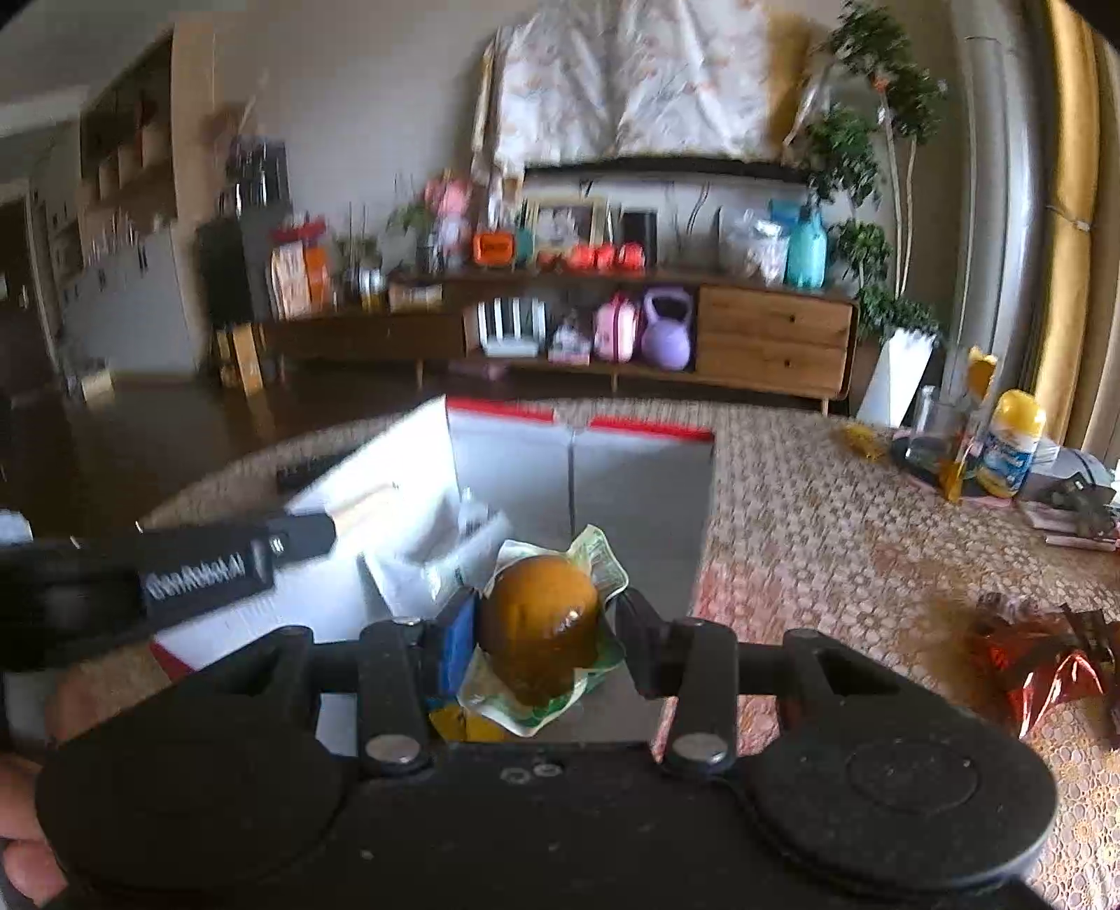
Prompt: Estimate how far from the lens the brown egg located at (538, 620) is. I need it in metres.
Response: It's roughly 0.116 m from the lens.

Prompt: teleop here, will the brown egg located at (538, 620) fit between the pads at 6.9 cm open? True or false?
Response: True

